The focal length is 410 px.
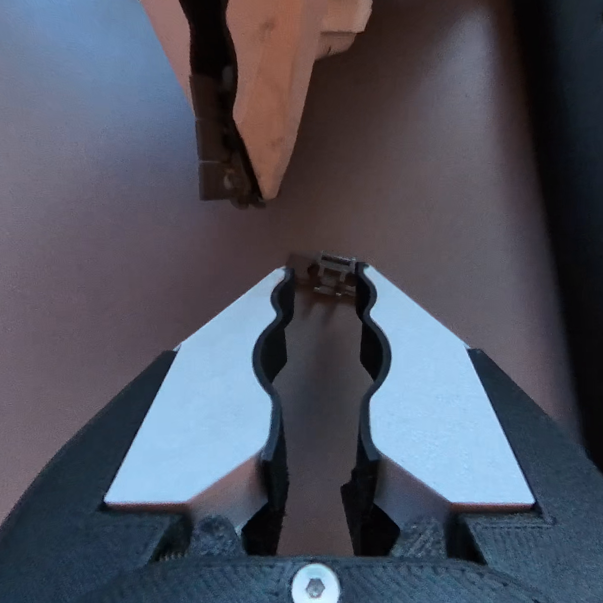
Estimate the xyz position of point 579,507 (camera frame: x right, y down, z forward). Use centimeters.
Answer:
(4.3, 3.2, 5.9)

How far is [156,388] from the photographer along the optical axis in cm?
8.7

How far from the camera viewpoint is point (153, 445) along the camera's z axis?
0.243 feet

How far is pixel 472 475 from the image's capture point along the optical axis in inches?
2.56

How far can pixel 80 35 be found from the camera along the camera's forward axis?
0.631ft

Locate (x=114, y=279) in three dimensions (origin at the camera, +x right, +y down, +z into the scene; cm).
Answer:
(-7.7, -0.8, 17.5)

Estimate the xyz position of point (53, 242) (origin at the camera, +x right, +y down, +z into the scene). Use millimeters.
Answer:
(-104, -24, 180)

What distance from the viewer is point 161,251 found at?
0.576ft

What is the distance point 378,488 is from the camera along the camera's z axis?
0.233 ft

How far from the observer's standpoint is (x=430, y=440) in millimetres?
71

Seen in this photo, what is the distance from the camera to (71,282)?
0.177m

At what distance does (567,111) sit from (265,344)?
0.148 m

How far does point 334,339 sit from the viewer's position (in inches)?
6.48
